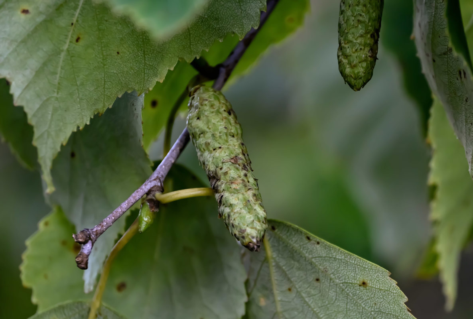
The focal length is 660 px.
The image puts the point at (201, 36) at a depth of 10 cm.
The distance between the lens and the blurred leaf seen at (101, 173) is 11 cm.
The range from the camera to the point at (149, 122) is 12 cm.
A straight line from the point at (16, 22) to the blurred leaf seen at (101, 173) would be 3 cm long.
